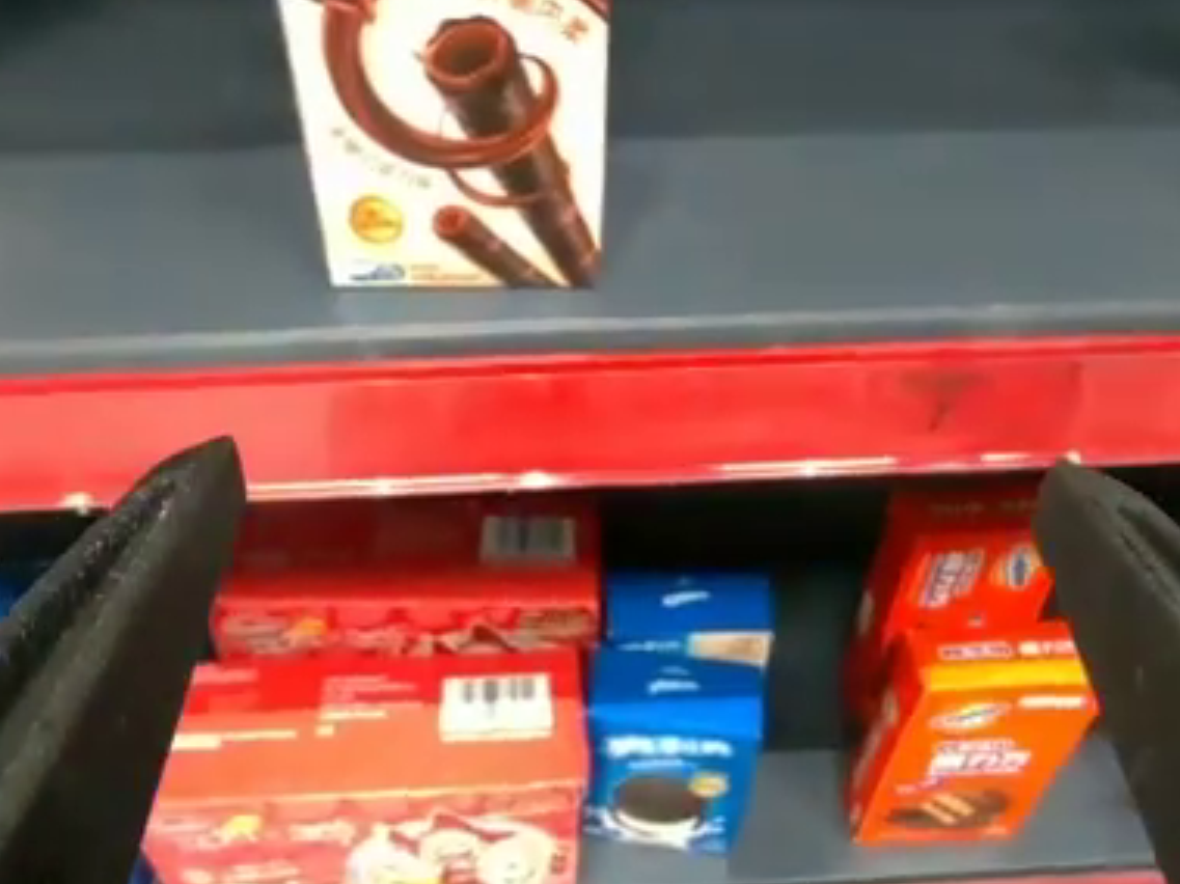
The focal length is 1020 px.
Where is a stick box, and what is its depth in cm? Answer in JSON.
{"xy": [449, 126], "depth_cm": 28.2}
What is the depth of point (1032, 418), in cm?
28.6
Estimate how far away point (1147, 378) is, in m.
0.280
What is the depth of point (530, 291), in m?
0.319
